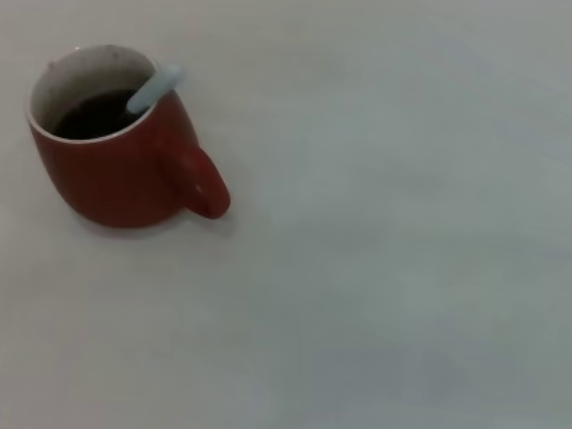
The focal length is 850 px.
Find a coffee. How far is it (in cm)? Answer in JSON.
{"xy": [99, 116], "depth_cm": 56.0}
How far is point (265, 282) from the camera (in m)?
0.561
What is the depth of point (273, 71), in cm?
64.9
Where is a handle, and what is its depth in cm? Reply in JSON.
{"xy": [189, 168], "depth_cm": 53.1}
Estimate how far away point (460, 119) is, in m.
0.629
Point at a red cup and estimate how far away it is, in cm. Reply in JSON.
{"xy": [130, 178], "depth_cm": 53.0}
